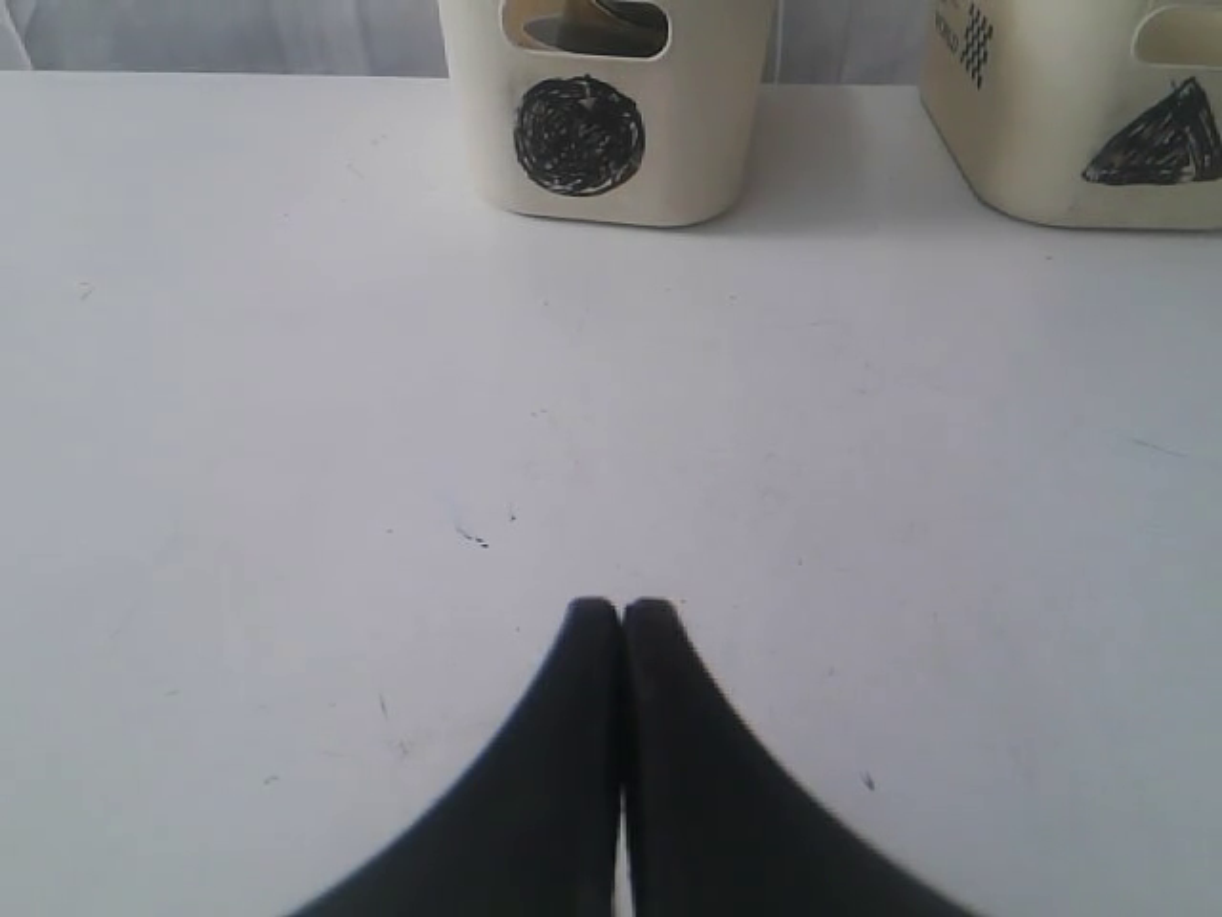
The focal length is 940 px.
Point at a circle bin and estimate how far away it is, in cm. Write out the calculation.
Position in the image: (608, 109)
Opposite edges: (463, 112), (753, 112)
Size in pixels = 753 − 463 = 290 px
Physical size ≈ 14.7 cm
Depth = focal length × physical size ÷ size in pixels = 940 × 14.7 ÷ 290 = 47.6 cm
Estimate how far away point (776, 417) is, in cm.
38.6
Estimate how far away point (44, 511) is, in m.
0.334
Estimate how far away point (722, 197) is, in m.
0.506
